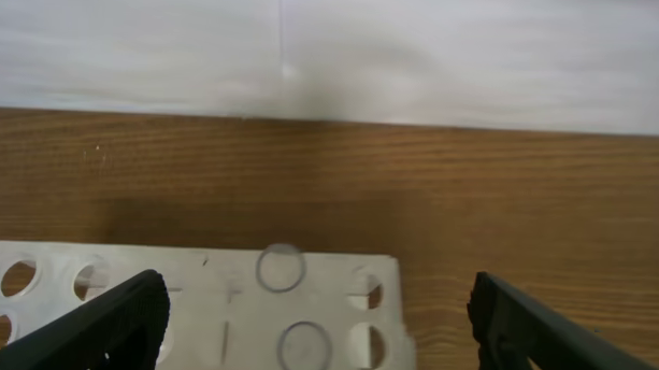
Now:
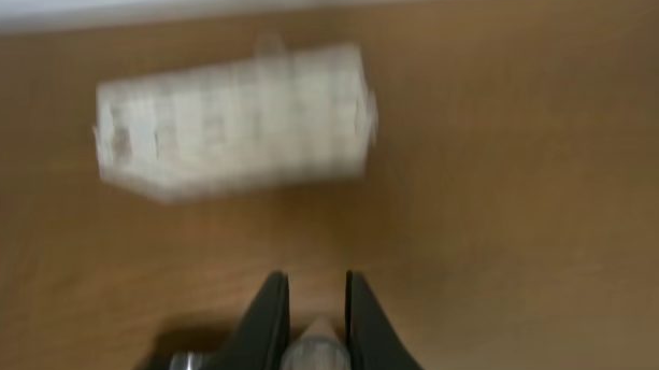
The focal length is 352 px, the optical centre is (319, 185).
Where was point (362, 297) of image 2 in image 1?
on the gripper
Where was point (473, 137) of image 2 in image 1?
[515, 250]
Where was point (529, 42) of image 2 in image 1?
[568, 139]
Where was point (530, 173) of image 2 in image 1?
[592, 305]
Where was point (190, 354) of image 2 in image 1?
out of view
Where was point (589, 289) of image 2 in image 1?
out of view
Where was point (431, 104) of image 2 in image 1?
[461, 204]
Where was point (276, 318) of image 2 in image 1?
on the gripper
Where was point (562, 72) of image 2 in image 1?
[611, 176]
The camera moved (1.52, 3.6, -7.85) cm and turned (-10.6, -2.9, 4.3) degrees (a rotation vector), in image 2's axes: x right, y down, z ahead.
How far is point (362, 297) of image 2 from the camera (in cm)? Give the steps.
Same point in image 1: it moves with the camera, so can't triangulate
Depth by eye ≈ 8.3 cm
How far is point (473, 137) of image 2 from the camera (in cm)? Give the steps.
Same point in image 1: (515, 250)
Lens distortion: small
Without the rotation = (515, 250) rotated by (10.6, 2.9, -4.3) degrees = (538, 169)
Parallax in x = 538 - 473 = 65 px
Pixels from centre = 538 - 319 = 219 px
Depth = (focal length · move right - pixels from centre · move ahead) / parallax = (352 · 1.52 - 219 · (-7.85)) / 65 = (535.04 - (-1719.15)) / 65 = 2254.19 / 65 = 34.7 cm
